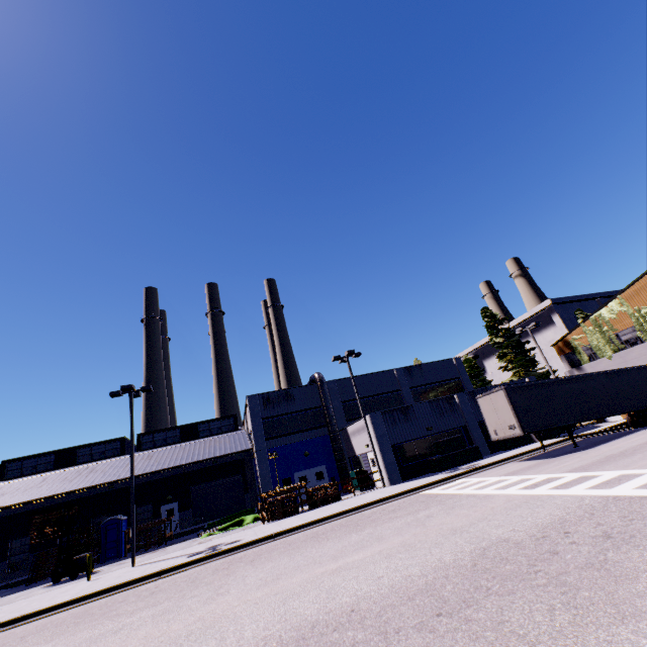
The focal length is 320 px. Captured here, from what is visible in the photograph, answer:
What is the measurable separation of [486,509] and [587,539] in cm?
471

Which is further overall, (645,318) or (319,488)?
(645,318)

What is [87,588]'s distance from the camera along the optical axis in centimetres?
1461

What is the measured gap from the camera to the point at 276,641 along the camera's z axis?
19.1 feet

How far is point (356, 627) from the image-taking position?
5.55m

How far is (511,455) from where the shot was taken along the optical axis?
20.8m

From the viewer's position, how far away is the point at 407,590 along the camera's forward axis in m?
6.39

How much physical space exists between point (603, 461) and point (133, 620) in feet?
57.5

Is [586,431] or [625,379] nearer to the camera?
[625,379]

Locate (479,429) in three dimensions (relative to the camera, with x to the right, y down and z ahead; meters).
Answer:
(12.51, 8.46, 25.91)

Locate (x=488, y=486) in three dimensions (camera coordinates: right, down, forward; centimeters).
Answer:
(736, 727, 1441)

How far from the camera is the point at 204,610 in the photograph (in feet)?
27.8

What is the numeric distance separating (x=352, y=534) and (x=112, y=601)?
9.40 metres

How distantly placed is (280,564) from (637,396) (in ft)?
81.5

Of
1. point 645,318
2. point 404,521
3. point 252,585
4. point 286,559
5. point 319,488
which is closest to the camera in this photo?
point 252,585

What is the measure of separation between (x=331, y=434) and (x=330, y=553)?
19587mm

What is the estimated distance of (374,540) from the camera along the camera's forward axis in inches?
422

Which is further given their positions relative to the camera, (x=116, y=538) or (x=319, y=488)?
(x=116, y=538)

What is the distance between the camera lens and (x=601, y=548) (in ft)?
19.6

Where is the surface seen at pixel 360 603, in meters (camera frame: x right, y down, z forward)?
(0.73, 5.55, 6.42)

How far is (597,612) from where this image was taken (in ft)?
14.0

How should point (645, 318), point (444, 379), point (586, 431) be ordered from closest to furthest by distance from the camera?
point (645, 318) < point (586, 431) < point (444, 379)

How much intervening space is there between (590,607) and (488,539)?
389 centimetres
